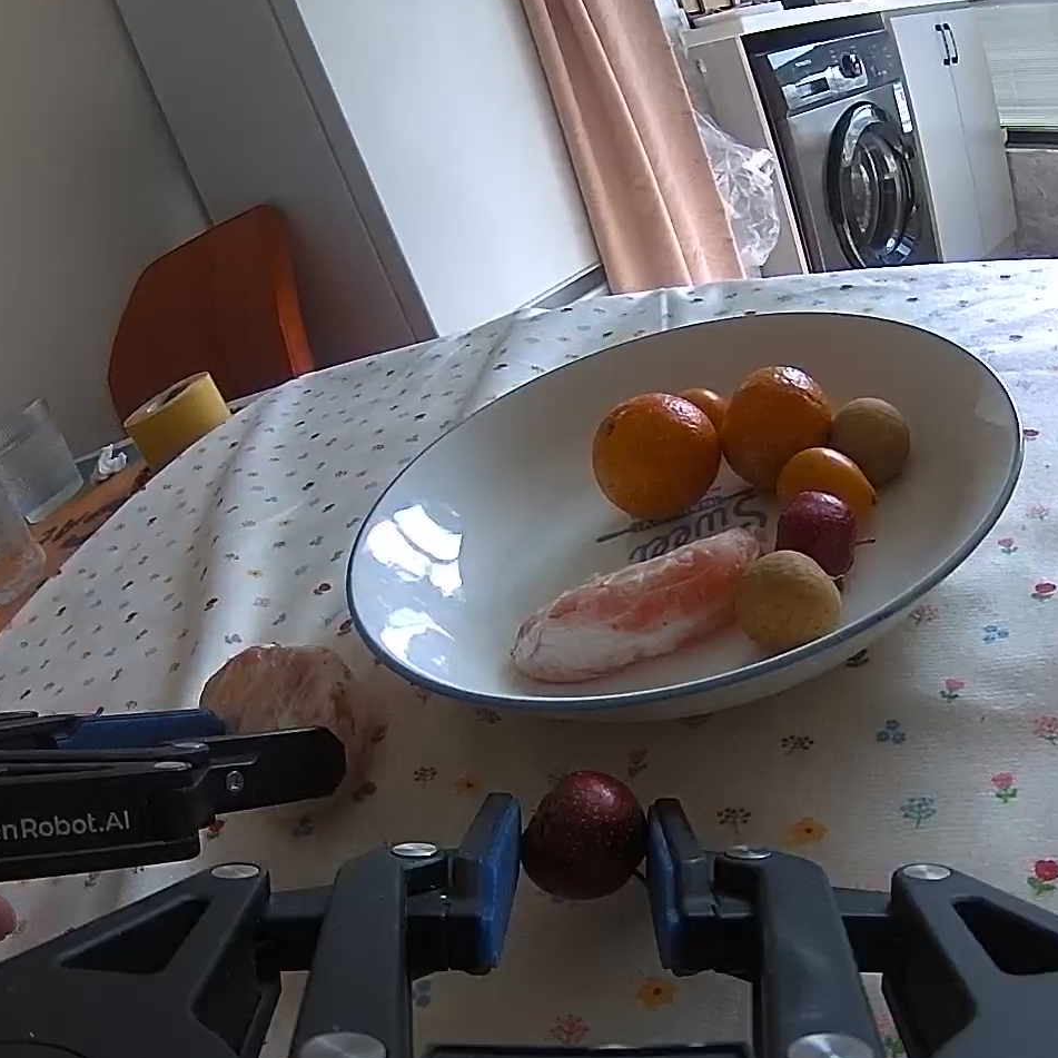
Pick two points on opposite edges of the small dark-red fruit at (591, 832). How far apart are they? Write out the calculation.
Physical size ≈ 2.2 cm
Opposite edges: (541, 889), (630, 790)
Apparent size = sqrt((630 - 541)^2 + (889 - 790)^2) = 133 px
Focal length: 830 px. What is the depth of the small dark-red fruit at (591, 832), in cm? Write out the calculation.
Depth = focal length * physical size / apparent size = 830 * 2.2 / 133 = 13.7 cm
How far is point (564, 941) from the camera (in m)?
0.170
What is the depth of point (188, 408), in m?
0.562
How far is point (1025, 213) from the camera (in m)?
2.194
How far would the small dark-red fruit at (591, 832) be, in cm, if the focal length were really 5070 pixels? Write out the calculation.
Depth = focal length * physical size / apparent size = 5070 * 2.2 / 133 = 83.9 cm
